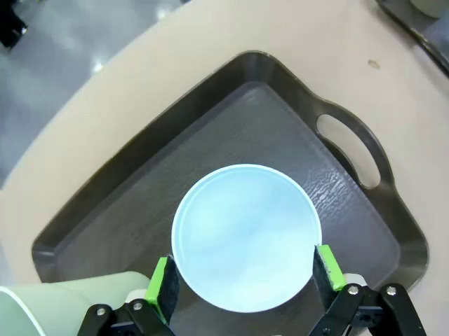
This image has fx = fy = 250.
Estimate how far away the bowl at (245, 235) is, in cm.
18.8
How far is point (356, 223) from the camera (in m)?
0.218
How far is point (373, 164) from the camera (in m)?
0.220
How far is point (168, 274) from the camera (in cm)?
12.3
